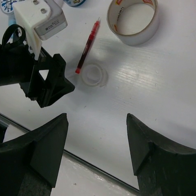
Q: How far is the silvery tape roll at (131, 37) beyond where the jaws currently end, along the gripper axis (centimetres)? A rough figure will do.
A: about 16 centimetres
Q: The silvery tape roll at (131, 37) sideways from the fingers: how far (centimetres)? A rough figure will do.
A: right 5 centimetres
